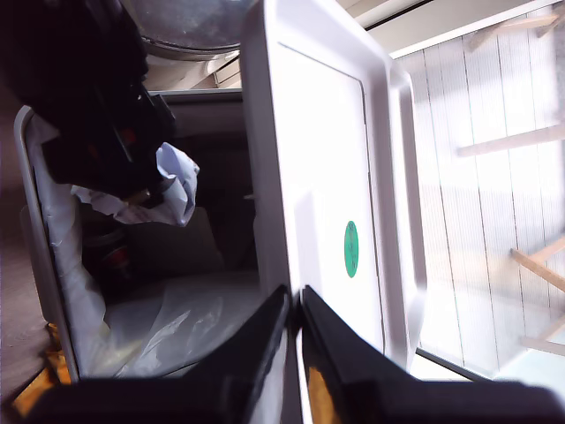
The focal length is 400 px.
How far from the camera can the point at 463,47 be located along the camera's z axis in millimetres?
519

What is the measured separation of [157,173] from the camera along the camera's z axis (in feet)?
0.77

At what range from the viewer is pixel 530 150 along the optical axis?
50.9cm

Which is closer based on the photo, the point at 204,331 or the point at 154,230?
the point at 204,331

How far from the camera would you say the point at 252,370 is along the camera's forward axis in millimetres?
81

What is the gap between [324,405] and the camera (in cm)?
9.1

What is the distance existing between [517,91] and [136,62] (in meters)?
0.47

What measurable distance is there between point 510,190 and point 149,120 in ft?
1.67

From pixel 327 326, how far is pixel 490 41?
51.6 cm

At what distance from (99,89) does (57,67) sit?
0.061 ft

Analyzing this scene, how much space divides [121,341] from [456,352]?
0.64 metres

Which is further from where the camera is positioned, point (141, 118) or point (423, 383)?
point (141, 118)

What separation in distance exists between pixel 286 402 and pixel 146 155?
139 millimetres

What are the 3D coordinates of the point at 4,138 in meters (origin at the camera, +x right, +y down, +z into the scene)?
(-0.571, -0.150, 0.814)

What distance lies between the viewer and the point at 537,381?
0.62 m

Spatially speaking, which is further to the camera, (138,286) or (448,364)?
(448,364)

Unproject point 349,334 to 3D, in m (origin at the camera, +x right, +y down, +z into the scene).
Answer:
(0.015, 0.029, 0.096)

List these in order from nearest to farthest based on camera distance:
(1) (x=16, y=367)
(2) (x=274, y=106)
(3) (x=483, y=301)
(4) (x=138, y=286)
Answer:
(2) (x=274, y=106) → (4) (x=138, y=286) → (3) (x=483, y=301) → (1) (x=16, y=367)

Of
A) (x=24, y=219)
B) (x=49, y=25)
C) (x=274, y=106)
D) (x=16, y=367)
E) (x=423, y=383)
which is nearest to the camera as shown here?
(x=423, y=383)

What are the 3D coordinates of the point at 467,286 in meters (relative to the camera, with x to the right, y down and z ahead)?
(0.301, 0.125, 0.676)

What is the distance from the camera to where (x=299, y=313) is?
12.5 centimetres

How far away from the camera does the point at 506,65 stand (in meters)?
0.49

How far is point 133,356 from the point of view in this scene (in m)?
0.34
